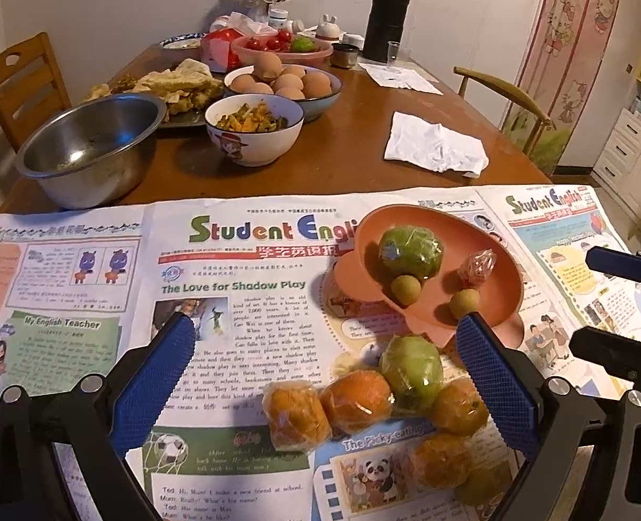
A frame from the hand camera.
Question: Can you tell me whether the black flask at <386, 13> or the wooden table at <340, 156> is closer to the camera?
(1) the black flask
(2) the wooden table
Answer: 2

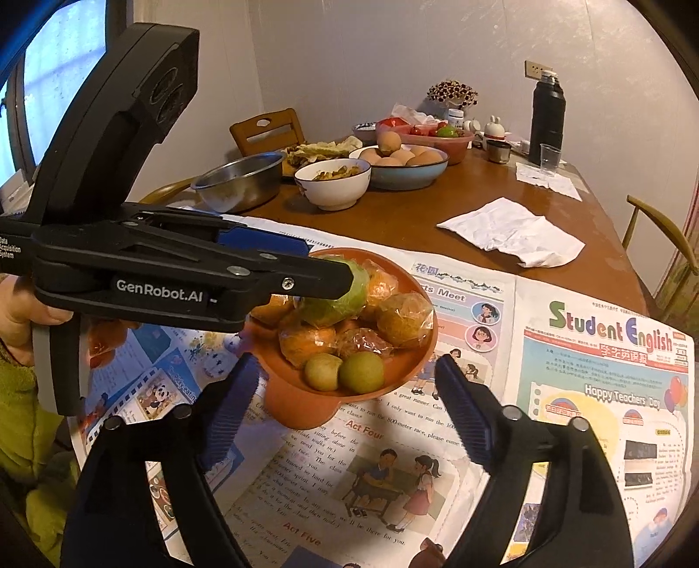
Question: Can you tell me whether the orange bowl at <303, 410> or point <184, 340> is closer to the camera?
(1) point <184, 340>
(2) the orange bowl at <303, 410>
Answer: 2

